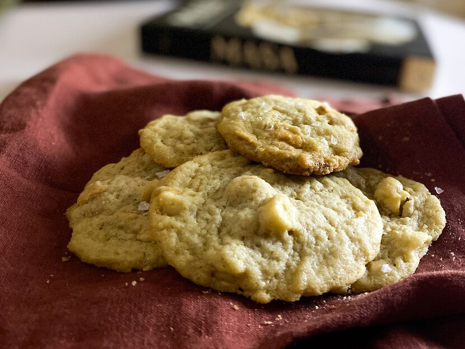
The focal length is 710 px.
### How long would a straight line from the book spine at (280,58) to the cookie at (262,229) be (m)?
About 0.254 meters

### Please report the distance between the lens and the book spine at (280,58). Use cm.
About 51.5 centimeters

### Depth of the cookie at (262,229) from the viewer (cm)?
About 28.5 centimeters

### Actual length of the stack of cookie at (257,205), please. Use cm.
About 15.4 centimeters

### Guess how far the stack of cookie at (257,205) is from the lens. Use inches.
About 11.4 inches

